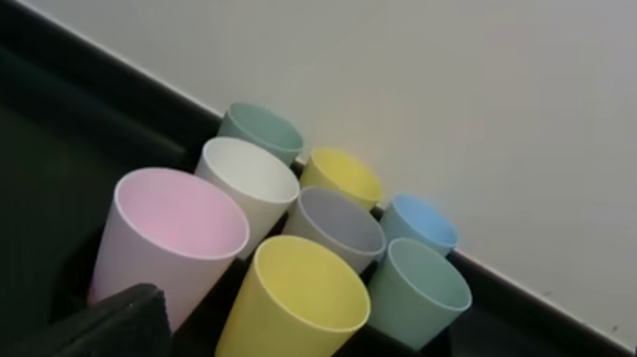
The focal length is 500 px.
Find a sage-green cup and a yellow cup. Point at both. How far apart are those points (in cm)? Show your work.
Sage-green cup: at (407, 293), depth ≈ 35.4 cm
Yellow cup: at (281, 347), depth ≈ 27.0 cm
Offset in the image plane ≈ 7.4 cm
Depth offset = 35.4 − 27.0 = 8.4 cm
Distance = √(offset in the image plane² + depth offset²) = √(7.4² + 8.4²) = 11.2 cm
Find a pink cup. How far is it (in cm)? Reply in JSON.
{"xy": [165, 218], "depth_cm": 30.4}
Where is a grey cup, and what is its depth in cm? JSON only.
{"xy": [335, 215], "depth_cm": 40.1}
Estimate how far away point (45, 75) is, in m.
0.47
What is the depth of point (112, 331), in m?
0.08
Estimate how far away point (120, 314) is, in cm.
8.3
